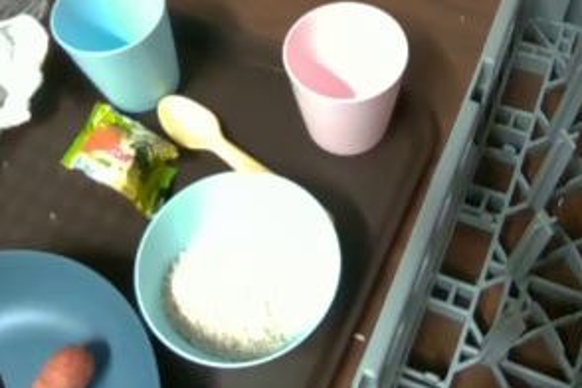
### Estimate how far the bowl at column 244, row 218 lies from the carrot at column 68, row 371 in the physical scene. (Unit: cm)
It's about 13.7 cm.

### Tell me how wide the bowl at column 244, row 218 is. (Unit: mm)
Around 121 mm, I'd say.

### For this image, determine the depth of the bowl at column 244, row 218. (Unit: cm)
The depth is 41.5 cm.

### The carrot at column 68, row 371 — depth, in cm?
37.0 cm from the camera.

